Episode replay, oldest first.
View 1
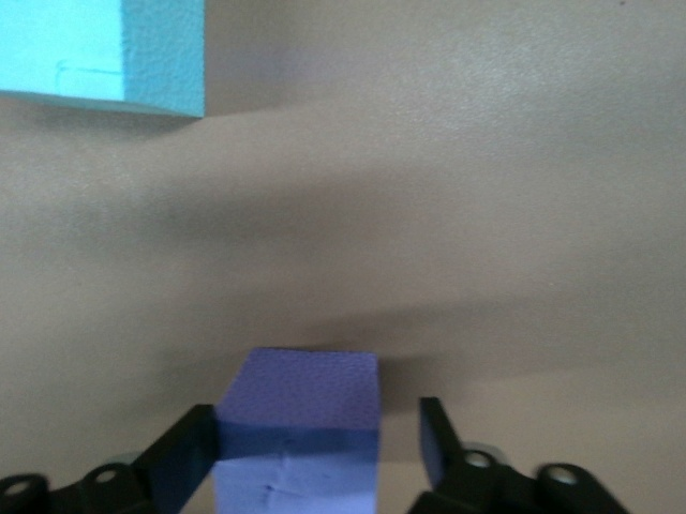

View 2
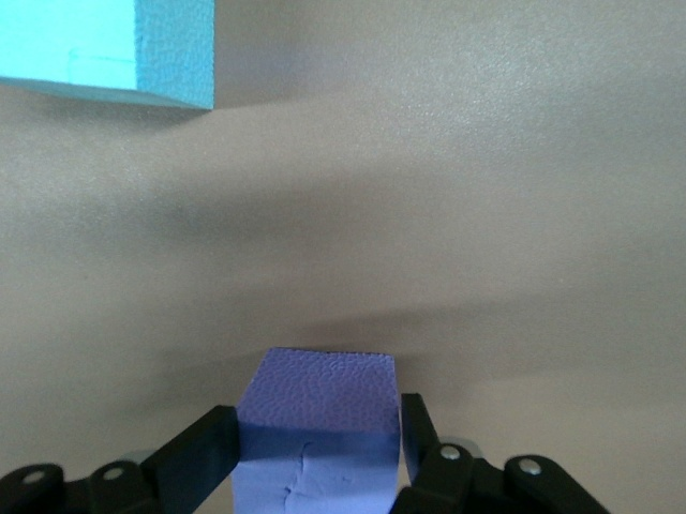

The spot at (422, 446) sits 0.12 m from the camera.
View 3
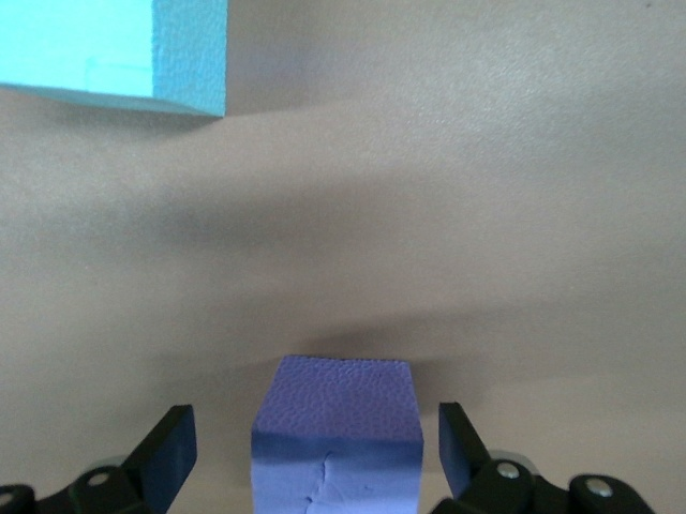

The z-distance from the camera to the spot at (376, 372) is 0.18 m.
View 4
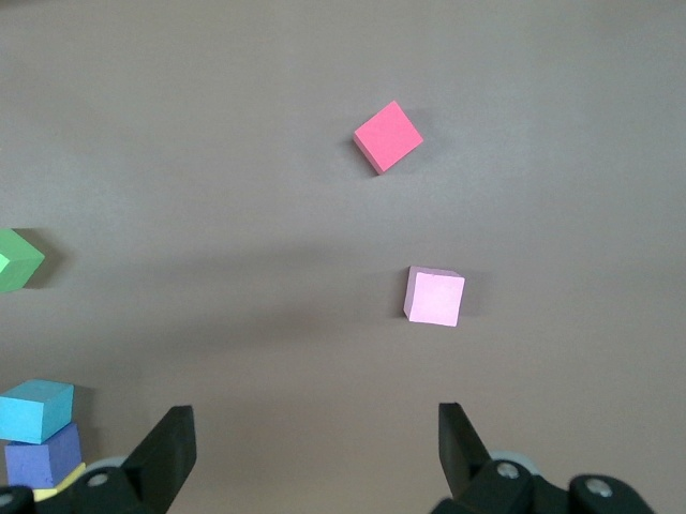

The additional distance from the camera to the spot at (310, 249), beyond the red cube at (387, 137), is 0.08 m.
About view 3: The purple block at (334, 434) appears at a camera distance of 0.13 m.
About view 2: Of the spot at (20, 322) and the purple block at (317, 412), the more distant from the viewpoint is the spot at (20, 322).
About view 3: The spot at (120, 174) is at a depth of 0.18 m.
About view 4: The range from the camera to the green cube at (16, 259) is 0.53 m.
